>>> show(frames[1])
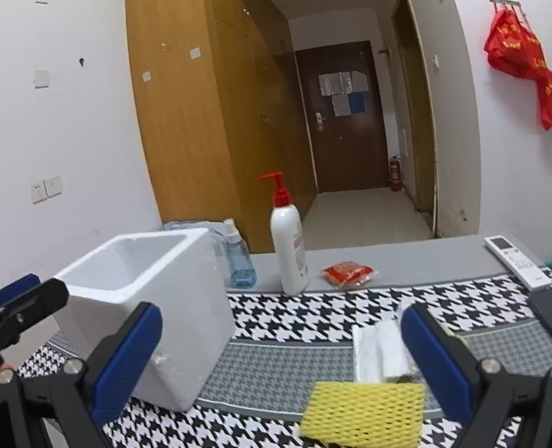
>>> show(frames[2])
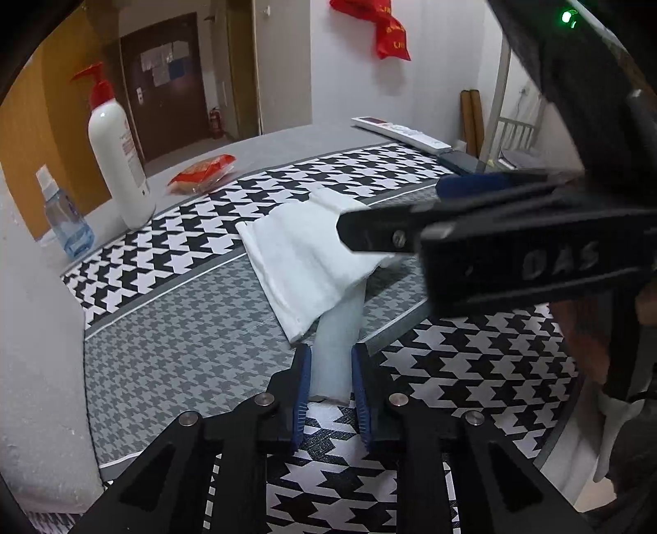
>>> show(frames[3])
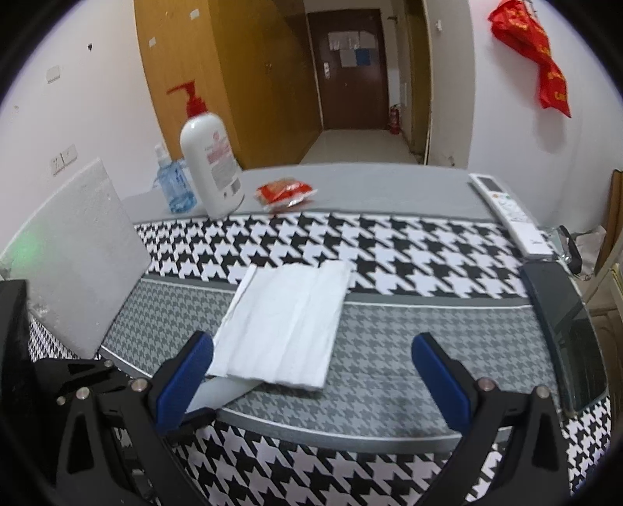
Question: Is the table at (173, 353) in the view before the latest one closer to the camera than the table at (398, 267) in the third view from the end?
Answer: yes

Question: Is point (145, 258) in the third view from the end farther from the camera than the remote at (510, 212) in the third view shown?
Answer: yes

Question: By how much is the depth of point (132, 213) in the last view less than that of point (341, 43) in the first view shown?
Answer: 280.7cm

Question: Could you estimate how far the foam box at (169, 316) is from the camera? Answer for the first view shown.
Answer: roughly 26.3cm

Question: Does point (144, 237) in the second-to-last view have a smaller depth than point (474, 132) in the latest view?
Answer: yes

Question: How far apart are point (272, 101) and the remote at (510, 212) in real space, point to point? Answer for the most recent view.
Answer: roughly 194.2cm

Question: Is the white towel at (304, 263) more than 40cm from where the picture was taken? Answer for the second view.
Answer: no

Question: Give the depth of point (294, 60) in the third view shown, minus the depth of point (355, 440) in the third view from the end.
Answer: 168.8cm

